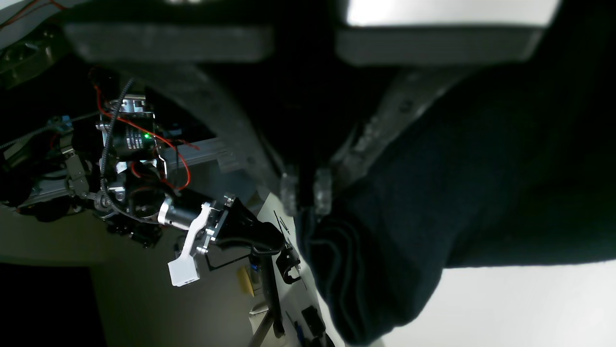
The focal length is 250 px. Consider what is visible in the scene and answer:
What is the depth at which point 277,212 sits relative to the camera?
2.357 ft

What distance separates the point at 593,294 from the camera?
116 millimetres

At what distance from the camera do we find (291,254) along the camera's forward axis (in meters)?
0.675

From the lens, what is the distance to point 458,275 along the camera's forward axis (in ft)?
0.623

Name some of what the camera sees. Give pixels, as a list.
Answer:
- black cloth (433, 192)
